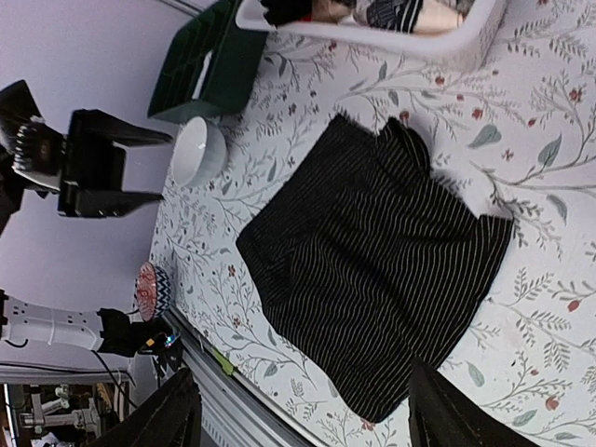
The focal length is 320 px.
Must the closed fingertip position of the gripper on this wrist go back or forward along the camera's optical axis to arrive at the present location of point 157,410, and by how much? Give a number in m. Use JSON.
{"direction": "back", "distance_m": 0.027}

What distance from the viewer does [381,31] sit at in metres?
0.20

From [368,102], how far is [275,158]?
0.15 metres

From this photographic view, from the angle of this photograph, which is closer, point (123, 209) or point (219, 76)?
point (123, 209)

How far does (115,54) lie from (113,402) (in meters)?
1.00

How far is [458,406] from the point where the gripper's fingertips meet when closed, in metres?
0.05

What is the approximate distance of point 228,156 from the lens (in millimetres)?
516

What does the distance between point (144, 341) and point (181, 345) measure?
8.0 centimetres

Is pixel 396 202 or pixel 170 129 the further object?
pixel 170 129

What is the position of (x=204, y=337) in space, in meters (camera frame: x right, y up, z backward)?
(-0.162, -0.197, -0.502)

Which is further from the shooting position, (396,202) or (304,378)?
(304,378)

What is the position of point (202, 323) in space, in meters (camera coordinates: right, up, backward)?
(-0.165, -0.173, -0.504)

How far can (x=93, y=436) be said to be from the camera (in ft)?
3.38

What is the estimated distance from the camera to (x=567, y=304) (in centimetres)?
17.6

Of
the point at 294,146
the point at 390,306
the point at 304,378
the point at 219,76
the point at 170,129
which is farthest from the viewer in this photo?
the point at 170,129

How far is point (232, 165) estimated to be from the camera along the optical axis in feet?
1.66

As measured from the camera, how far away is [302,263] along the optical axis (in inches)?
13.26

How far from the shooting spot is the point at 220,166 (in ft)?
1.61

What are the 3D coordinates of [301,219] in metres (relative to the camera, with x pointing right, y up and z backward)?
(0.002, 0.003, -0.369)

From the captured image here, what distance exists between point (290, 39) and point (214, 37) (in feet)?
0.62

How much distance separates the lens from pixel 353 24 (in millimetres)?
244

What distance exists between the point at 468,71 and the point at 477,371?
0.27 metres

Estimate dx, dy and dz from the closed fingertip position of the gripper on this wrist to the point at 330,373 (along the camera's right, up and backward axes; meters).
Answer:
(0.031, -0.109, -0.216)

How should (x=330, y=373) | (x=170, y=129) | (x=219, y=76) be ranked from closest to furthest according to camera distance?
(x=330, y=373)
(x=219, y=76)
(x=170, y=129)

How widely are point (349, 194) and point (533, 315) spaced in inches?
8.05

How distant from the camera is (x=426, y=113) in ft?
0.93

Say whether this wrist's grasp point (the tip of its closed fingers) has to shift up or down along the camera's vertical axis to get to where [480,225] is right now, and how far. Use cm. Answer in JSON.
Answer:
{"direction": "up", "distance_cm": 4.9}
